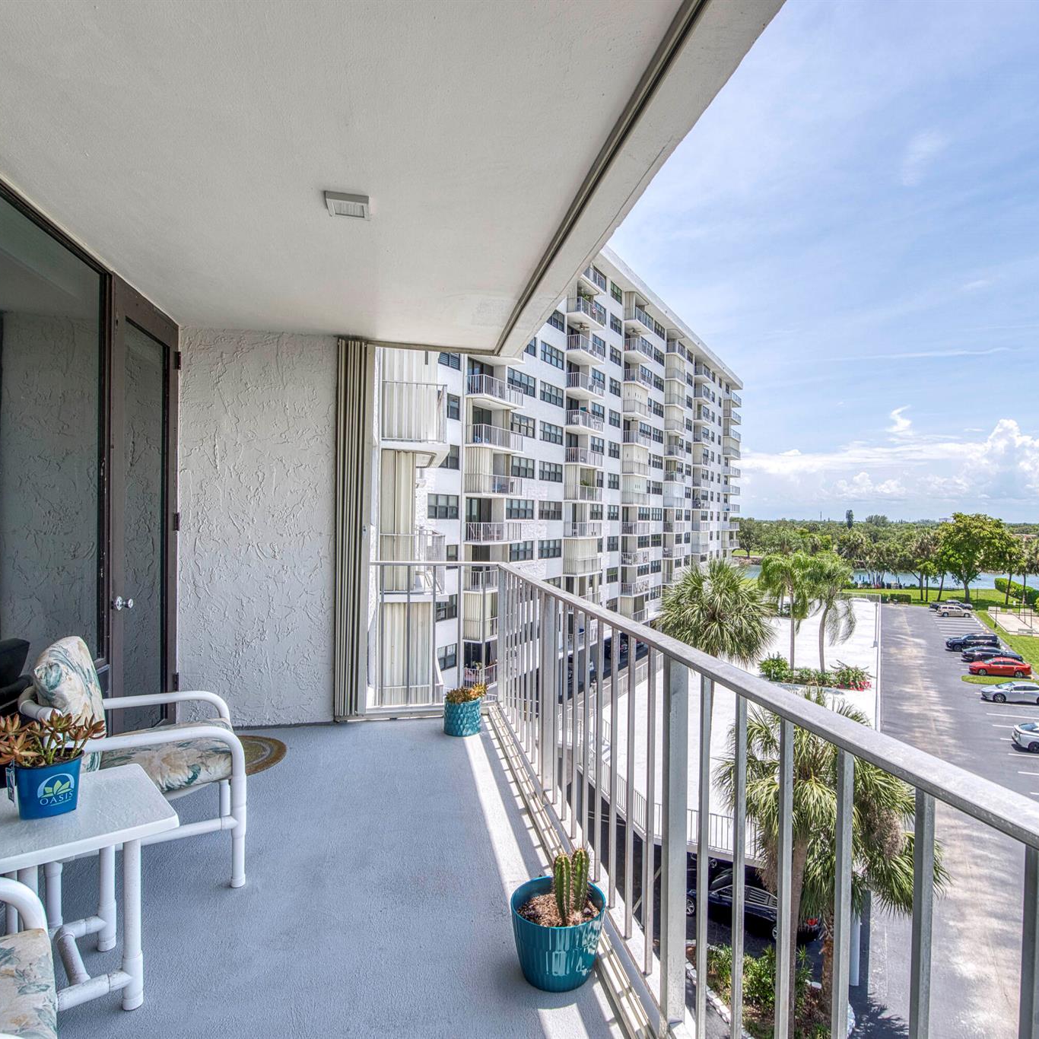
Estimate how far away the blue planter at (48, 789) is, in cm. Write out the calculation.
Endpoints: (9, 792), (79, 784)
Actual size ≈ 20.8 cm
Size in pixels = √((79 − 9)² + (792 − 784)²) = 70 px
Focal length ≈ 650 px
Depth = focal length × actual size / size in pixels = 650 × 20.8 / 70 = 193.1 cm
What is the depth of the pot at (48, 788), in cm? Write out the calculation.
Endpoints: (9, 792), (79, 783)
Actual size ≈ 20.8 cm
Size in pixels = √((79 − 9)² + (792 − 783)²) = 71 px
Depth = focal length × actual size / size in pixels = 650 × 20.8 / 71 = 190.4 cm
